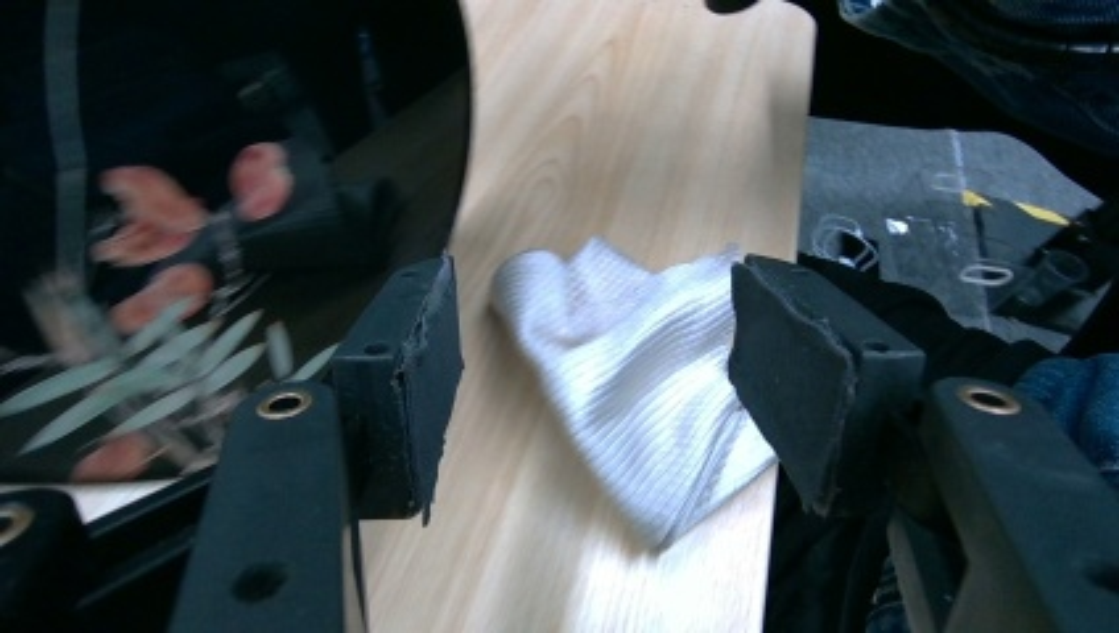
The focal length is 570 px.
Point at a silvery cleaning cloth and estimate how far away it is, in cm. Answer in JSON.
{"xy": [624, 328], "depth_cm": 18.7}
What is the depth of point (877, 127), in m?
1.39
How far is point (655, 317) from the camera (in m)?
0.18
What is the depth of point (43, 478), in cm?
17.3
